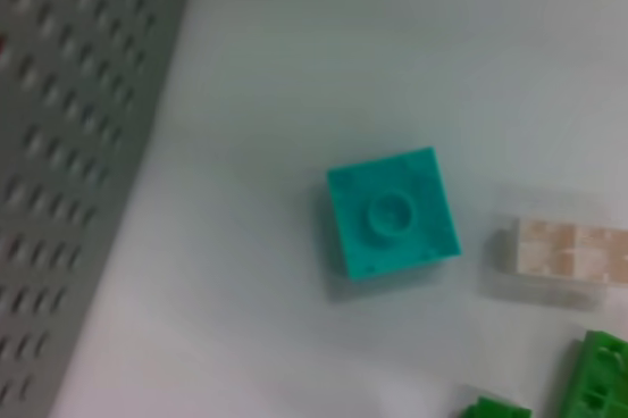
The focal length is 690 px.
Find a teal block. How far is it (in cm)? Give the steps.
Location: (391, 205)
Edge pixels: (381, 159), (405, 268)
Apparent span = √((405 − 381)² + (268 − 159)²) = 112 px
Physical span ≈ 3.1 cm
Depth = focal length × physical span ÷ apparent span = 690 × 3.1 ÷ 112 = 19.1 cm
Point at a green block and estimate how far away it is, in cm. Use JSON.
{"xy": [613, 367], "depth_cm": 18.5}
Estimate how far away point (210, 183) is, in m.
0.206
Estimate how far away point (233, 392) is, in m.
0.194
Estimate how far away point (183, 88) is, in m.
0.211
